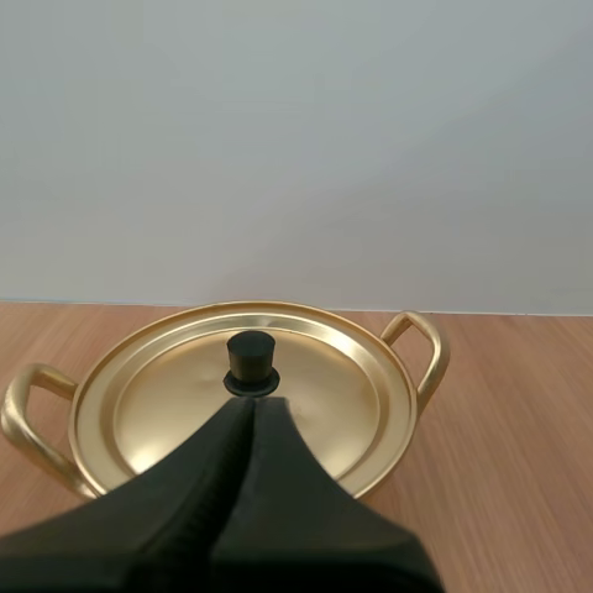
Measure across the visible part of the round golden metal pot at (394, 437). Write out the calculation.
True size ≈ 19.3 cm
Edge pixels: (4, 400), (430, 398)
Size in the image = √((430 - 4)² + (400 - 398)²) = 426 px
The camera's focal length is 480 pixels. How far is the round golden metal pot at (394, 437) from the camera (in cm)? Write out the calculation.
Distance = focal length × true size / size in the image = 480 × 19.3 / 426 = 21.7 cm
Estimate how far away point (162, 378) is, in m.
0.256
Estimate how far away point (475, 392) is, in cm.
35.4
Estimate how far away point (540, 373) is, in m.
0.375
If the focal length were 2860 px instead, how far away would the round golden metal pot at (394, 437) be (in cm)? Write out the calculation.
Distance = focal length × true size / size in the image = 2860 × 19.3 / 426 = 129.6 cm
